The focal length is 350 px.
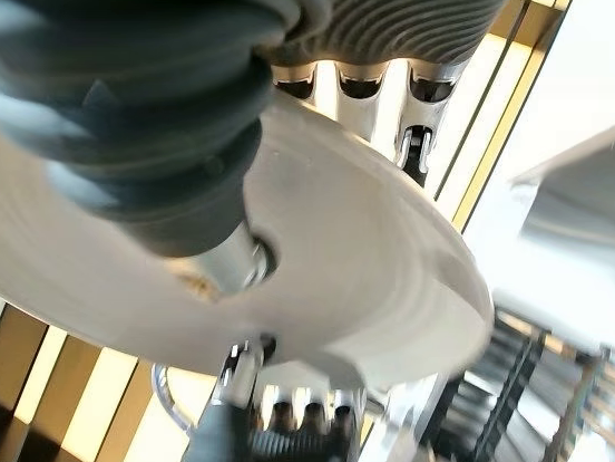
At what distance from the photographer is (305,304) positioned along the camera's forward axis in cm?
18.1

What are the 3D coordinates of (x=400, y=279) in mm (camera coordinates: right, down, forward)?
(38, 20, 144)

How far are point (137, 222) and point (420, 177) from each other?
108 mm

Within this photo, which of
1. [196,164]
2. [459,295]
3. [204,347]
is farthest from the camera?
[204,347]

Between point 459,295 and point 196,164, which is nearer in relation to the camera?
point 196,164

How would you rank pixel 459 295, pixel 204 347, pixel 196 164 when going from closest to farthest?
pixel 196 164 → pixel 459 295 → pixel 204 347

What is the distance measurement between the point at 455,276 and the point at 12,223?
0.19m

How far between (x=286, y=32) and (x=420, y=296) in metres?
0.11

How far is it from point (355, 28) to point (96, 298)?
0.18 m

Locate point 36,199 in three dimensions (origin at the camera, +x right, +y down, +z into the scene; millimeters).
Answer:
(-112, -13, 147)

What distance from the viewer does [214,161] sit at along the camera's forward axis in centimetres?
6.5

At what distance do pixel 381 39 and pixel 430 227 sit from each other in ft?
0.18

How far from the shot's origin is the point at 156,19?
4.6 cm

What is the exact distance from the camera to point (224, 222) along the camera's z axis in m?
0.08

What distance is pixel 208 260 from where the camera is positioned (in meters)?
0.09

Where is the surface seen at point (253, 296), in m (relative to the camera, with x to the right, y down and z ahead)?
(-0.029, 0.035, 0.188)

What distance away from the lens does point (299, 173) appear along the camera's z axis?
0.12 m

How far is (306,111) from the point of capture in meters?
0.09

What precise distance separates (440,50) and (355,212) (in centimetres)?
5.3

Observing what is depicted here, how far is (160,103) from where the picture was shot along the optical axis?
0.174 ft

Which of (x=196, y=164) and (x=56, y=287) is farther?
(x=56, y=287)

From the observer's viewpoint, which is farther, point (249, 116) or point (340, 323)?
point (340, 323)

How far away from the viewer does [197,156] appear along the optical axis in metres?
0.06
